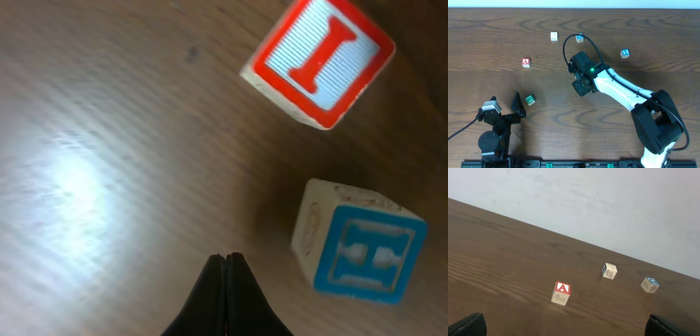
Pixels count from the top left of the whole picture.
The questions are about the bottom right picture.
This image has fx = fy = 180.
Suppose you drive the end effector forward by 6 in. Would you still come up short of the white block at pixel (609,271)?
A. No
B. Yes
B. Yes
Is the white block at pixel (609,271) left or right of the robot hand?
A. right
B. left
A. right
